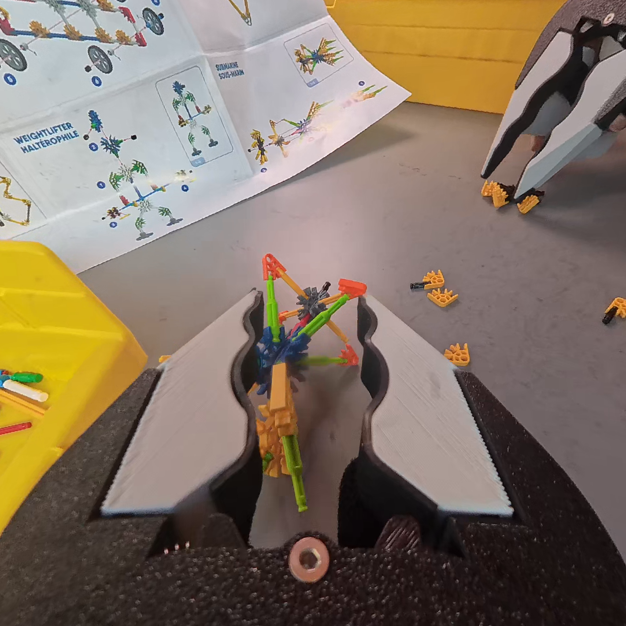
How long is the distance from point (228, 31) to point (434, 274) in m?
0.322

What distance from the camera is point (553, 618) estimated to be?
0.046 metres

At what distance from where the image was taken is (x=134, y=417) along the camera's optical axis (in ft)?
0.260

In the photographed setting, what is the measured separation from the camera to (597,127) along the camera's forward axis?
0.813 ft

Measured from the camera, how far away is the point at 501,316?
9.02 inches

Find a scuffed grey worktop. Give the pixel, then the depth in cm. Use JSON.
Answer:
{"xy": [534, 415], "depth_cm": 18.3}

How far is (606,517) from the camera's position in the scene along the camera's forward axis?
14.9 centimetres

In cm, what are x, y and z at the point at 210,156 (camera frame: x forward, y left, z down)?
(37.1, 10.3, -15.6)

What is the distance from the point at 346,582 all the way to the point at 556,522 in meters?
0.039

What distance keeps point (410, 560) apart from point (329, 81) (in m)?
0.471

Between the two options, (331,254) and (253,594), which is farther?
(331,254)

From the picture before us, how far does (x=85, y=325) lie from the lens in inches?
7.31

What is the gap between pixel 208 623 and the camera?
4.3 centimetres

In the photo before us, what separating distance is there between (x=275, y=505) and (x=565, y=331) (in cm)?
19.8

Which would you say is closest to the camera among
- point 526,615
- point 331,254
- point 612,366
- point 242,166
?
point 526,615

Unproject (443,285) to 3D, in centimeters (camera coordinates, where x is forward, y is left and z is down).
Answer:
(25.3, -9.3, -1.9)

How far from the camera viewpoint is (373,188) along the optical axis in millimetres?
348
